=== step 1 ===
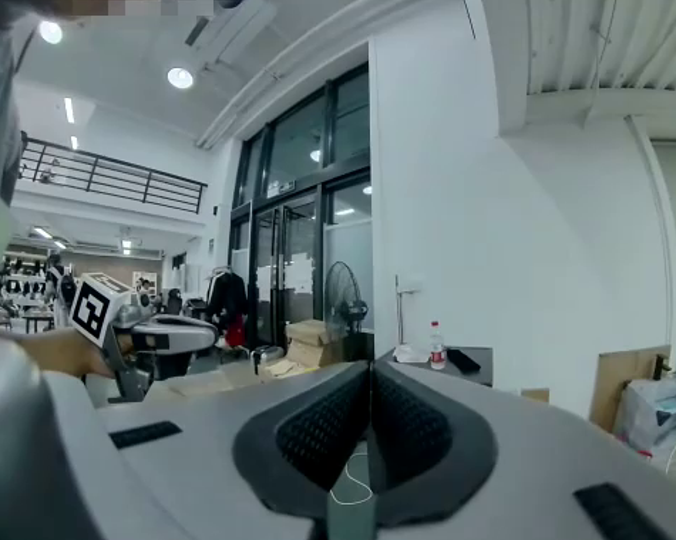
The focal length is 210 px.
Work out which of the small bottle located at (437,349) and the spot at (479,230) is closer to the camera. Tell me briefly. The small bottle located at (437,349) is closer.
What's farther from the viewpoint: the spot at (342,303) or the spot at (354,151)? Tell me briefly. The spot at (354,151) sits farther back.
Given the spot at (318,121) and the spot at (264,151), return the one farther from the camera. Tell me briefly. I think the spot at (264,151).
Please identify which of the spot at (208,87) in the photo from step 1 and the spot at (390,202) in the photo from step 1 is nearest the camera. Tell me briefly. It looks like the spot at (390,202) in the photo from step 1 is nearer.
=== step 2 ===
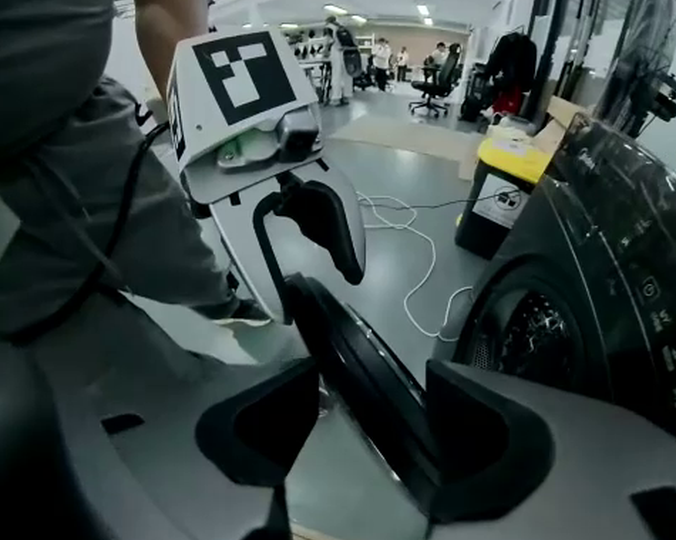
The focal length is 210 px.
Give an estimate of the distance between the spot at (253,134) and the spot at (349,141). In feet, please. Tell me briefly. Close to 8 ft.
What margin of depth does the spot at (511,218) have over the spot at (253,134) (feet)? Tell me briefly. The spot at (511,218) is farther by 2 ft.
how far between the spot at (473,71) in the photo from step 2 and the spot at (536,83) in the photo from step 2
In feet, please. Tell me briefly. approx 5 ft
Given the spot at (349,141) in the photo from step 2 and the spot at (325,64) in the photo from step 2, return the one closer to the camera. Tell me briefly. Looks like the spot at (349,141) in the photo from step 2.
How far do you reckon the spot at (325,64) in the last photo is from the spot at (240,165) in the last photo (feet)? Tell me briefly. About 14 ft.
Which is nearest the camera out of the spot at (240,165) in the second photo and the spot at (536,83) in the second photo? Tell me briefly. The spot at (240,165) in the second photo, by the look of it.
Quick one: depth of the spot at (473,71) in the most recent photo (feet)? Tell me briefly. Looks like 8 ft.
